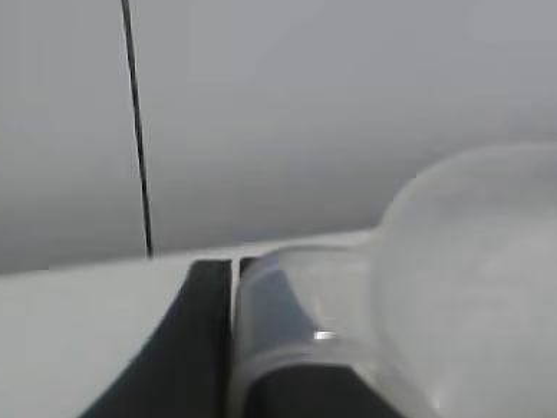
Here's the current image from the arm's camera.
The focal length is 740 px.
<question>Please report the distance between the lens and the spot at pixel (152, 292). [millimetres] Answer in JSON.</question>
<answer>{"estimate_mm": 427}</answer>
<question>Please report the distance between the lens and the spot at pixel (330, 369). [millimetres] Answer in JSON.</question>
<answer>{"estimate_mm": 89}</answer>
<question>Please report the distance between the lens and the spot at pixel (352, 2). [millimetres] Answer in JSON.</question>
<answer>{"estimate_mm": 494}</answer>
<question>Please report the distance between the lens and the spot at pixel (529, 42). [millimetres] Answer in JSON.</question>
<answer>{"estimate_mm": 543}</answer>
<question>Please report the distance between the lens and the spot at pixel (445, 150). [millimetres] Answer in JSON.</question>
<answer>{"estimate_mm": 579}</answer>
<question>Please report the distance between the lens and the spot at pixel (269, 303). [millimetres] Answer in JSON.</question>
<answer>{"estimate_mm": 103}</answer>
